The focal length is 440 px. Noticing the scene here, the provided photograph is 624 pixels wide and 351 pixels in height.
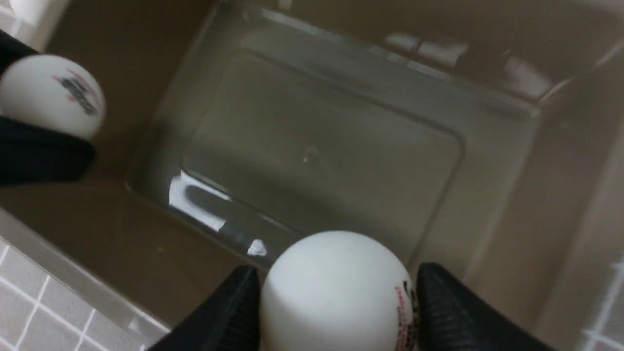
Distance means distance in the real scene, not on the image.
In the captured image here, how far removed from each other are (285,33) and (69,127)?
161 millimetres

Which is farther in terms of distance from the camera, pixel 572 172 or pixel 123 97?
pixel 123 97

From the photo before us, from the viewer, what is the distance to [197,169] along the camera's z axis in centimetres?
31.2

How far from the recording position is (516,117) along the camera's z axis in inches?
10.19

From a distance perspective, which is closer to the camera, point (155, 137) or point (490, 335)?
point (490, 335)

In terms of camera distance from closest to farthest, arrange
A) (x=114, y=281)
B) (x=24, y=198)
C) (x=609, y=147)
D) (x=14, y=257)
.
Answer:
(x=609, y=147) → (x=114, y=281) → (x=24, y=198) → (x=14, y=257)

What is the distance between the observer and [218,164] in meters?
0.31

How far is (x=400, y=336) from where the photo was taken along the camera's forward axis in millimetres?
96

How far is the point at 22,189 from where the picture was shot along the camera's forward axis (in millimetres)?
266

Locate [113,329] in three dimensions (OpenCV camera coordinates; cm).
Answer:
(-14.7, 10.4, 31.5)

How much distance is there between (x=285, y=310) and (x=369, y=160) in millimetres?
193

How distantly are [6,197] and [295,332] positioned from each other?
0.772ft

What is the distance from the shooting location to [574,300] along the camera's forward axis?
157 mm

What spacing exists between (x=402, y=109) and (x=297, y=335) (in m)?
0.21

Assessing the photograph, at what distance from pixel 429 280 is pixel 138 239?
0.21 m

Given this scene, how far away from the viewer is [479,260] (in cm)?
25.4

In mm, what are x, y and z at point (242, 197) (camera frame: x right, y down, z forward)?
(-53, 9, 300)

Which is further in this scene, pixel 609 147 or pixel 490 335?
pixel 609 147

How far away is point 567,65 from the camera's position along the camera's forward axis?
216 mm

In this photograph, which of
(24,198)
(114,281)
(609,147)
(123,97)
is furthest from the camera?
(123,97)

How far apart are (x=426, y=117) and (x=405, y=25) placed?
0.183ft

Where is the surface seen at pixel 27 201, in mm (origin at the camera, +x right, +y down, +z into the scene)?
(-171, 10, 258)

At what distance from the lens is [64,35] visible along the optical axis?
25.8cm
